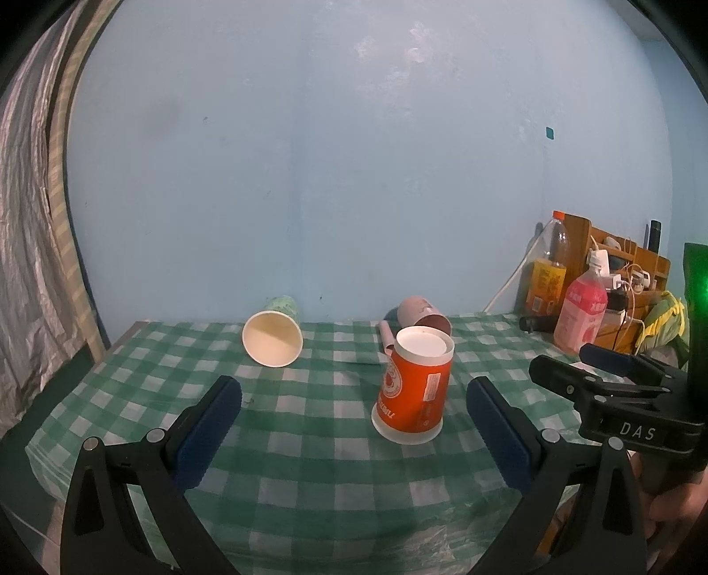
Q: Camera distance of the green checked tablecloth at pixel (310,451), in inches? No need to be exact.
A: 10 inches
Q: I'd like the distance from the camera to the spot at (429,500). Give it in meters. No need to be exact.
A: 0.19 meters
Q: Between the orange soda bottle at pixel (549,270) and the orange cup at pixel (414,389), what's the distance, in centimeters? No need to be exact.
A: 48 centimeters
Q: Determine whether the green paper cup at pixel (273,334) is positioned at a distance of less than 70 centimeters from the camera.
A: yes
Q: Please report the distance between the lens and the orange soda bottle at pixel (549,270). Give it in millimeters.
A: 491 millimeters
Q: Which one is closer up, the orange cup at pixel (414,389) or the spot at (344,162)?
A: the orange cup at pixel (414,389)
